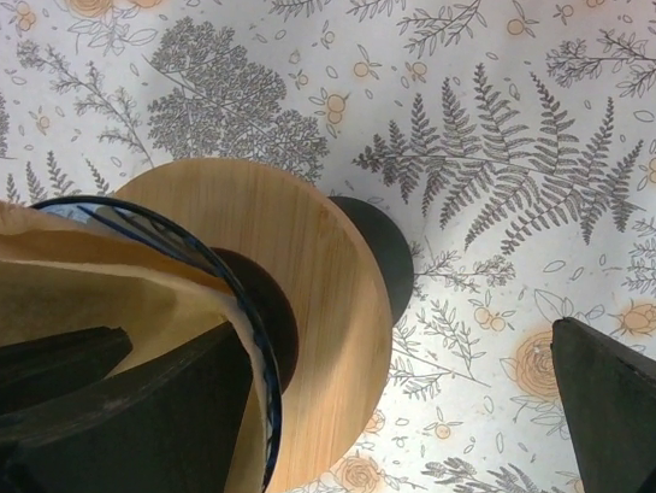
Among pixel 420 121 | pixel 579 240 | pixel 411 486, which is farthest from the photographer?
pixel 411 486

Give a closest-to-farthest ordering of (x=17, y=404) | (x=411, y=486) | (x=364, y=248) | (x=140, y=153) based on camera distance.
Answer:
1. (x=17, y=404)
2. (x=364, y=248)
3. (x=411, y=486)
4. (x=140, y=153)

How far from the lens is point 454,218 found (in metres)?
0.293

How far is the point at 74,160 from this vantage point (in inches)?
14.69

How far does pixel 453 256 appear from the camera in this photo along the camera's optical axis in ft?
0.968

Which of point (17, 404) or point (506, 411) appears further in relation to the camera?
point (506, 411)

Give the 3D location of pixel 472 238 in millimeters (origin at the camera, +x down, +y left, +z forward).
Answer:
(-5, -83, 290)

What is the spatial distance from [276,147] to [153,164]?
3.36 inches

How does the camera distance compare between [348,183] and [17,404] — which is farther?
[348,183]

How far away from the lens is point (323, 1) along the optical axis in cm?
30.5

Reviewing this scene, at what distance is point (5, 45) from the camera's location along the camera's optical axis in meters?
0.380

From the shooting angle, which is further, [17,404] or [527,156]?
[527,156]

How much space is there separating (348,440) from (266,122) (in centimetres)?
21.1

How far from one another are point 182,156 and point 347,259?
21.4 centimetres

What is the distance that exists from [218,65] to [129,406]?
0.918ft

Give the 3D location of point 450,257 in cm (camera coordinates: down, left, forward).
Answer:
(0.6, -7.1, 29.5)

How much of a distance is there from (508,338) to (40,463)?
0.263 metres

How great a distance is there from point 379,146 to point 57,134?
220mm

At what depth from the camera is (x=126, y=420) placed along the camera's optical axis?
0.086 meters

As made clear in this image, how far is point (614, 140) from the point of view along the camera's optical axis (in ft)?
0.852

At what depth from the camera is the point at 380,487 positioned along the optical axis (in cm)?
32.6

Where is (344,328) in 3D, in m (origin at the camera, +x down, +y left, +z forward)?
(0.026, -0.006, 0.168)

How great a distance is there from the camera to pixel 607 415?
10.0 centimetres
